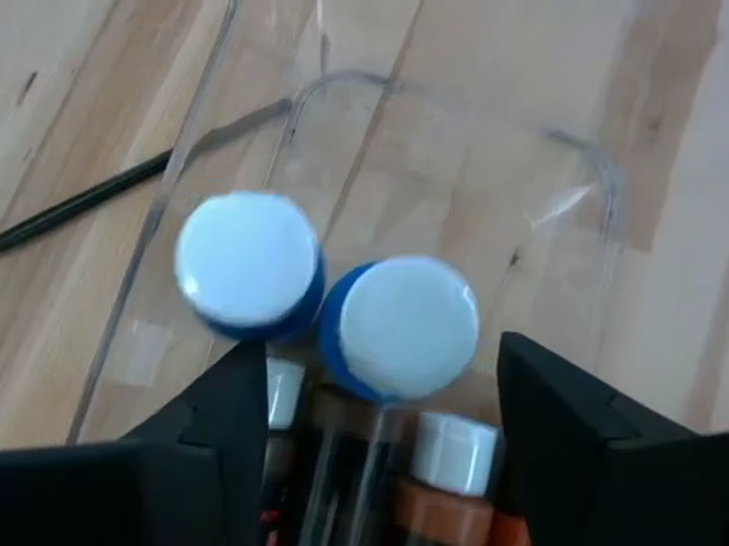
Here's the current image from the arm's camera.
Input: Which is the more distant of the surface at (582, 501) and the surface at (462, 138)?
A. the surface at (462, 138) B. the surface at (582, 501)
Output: A
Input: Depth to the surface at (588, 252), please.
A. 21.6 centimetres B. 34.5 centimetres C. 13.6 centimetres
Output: A
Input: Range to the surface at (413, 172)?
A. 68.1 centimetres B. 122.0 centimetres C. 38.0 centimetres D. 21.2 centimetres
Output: D
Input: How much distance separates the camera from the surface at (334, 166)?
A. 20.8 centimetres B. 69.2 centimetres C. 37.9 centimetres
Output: A
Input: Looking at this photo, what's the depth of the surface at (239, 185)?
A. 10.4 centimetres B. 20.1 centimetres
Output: B
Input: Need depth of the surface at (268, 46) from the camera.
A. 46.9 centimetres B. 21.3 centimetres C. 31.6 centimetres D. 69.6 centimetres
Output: B
